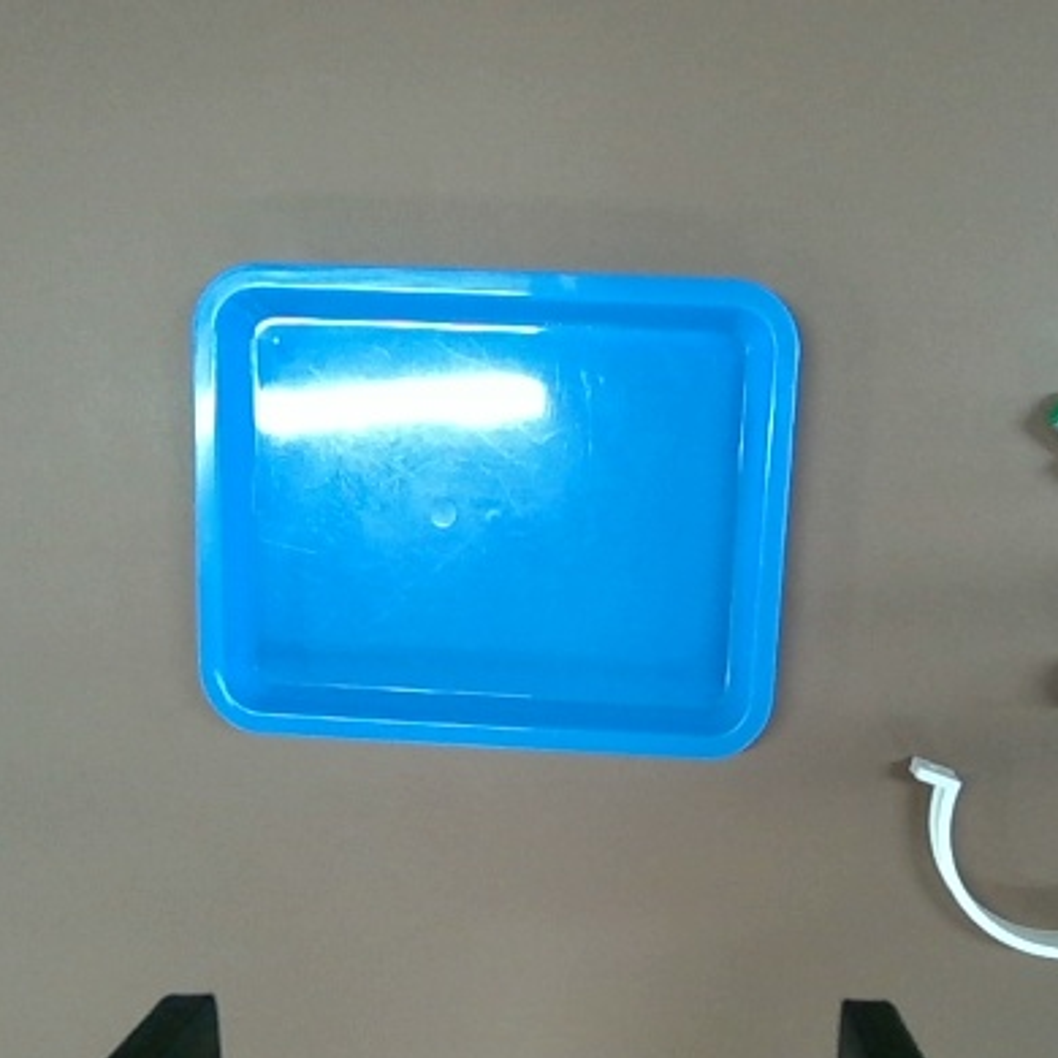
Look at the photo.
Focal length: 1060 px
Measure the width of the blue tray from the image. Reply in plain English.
Close to 33.4 centimetres.
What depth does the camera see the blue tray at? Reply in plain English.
Maybe 61.4 centimetres.
